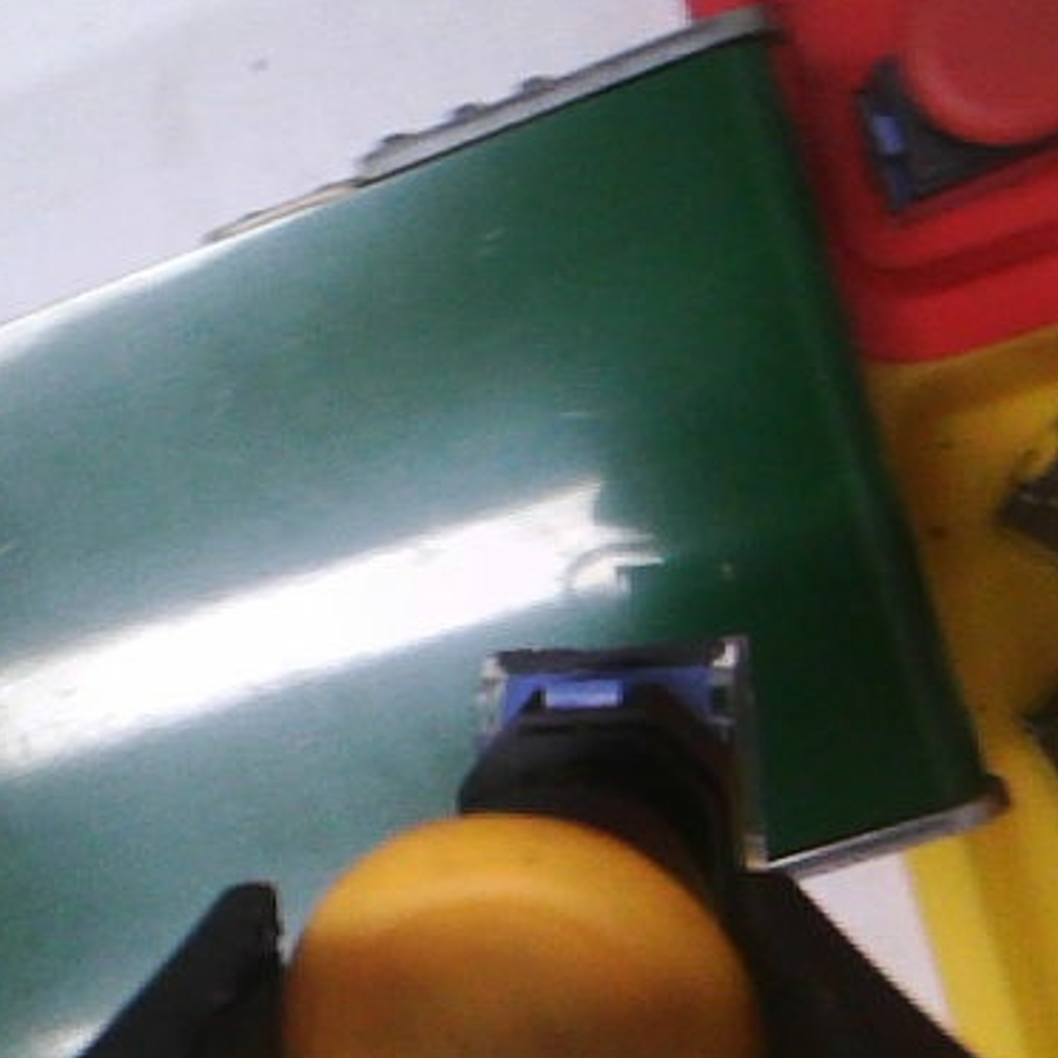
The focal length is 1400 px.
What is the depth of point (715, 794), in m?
0.134
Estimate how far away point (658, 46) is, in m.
0.258
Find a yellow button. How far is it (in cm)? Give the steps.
Location: (524, 1030)
Edge pixels: (285, 1050), (760, 1050)
Size in the image = 760 - 285 = 475 px
True size ≈ 3.4 cm
Distance from the camera = focal length × true size / size in the image = 1400 × 3.4 / 475 = 10.0 cm
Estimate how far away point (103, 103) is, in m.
0.346
